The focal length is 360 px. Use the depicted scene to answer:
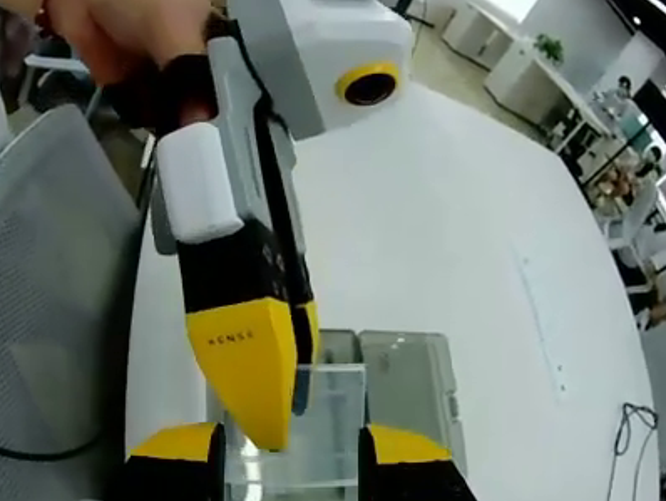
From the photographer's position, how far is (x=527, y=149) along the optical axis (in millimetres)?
895

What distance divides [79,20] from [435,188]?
20.99 inches

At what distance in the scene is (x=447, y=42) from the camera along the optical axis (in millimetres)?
3912

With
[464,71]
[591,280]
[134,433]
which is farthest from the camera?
[464,71]

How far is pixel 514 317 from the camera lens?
0.476m

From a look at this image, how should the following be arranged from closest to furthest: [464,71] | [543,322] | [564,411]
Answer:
1. [564,411]
2. [543,322]
3. [464,71]

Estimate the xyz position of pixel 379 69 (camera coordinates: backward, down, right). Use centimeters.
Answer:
(-12.3, -6.9, 1.9)

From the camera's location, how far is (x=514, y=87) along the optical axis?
3.093 metres

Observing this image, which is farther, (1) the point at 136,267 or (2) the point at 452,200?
(2) the point at 452,200

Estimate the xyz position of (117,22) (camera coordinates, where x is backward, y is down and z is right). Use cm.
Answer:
(-9.5, -8.9, -7.7)

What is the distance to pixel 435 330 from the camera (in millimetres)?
400

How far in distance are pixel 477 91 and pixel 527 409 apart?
3662 millimetres

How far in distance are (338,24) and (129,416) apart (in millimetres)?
292

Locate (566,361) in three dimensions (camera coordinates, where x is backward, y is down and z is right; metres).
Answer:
(-0.487, 0.178, 0.404)

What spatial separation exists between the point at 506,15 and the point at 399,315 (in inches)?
215.92

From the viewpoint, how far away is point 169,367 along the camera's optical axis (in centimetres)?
26.2

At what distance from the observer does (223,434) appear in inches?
3.77

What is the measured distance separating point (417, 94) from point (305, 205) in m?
0.500

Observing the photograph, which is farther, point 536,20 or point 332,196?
point 536,20

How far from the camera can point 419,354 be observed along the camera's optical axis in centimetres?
34.2

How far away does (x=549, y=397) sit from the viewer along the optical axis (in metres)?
0.428

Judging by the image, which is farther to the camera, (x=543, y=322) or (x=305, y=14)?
(x=543, y=322)

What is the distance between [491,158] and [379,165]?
1.188 ft
